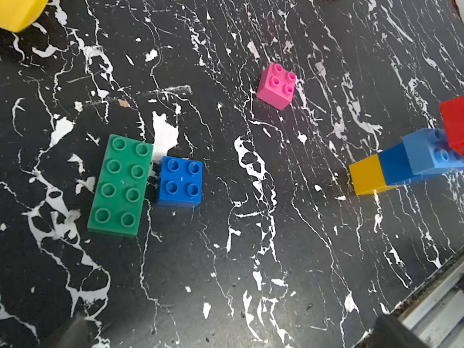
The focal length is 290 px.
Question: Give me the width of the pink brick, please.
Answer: 0.035 m.

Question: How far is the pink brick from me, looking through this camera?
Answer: 0.281 m.

